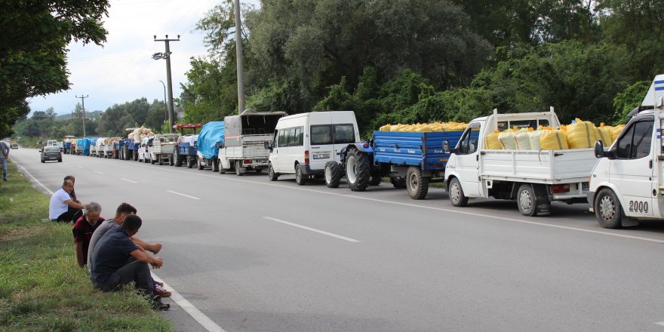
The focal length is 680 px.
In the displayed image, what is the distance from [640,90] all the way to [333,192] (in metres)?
10.0

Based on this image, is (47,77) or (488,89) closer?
(47,77)

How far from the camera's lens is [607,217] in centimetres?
1161

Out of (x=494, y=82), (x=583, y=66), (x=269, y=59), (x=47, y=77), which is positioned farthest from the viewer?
(x=269, y=59)

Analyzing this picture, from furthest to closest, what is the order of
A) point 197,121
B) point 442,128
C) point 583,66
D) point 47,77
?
point 197,121, point 583,66, point 442,128, point 47,77

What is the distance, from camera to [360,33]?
126 feet

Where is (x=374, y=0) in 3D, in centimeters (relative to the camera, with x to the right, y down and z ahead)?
(228, -888, 3659)

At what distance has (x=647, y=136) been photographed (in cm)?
1106

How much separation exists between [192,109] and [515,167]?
182 ft

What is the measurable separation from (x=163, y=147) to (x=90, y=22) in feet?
114

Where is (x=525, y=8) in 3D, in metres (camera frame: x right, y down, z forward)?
(14.34, -11.66, 50.59)

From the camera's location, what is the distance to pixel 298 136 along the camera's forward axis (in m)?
24.2

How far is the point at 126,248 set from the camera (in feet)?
24.3

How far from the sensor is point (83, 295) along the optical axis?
7477 mm

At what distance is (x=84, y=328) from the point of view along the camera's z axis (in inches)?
241

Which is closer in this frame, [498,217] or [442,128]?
[498,217]

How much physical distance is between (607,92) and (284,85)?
2096 cm

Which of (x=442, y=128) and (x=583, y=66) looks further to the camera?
(x=583, y=66)

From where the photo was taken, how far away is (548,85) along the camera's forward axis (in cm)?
2295

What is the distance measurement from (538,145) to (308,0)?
89.5 ft

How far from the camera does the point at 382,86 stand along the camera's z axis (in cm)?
3697

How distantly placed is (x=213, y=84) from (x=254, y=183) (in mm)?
32884

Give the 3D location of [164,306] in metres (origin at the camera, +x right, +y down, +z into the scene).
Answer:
(-1.77, 1.49, 7.24)
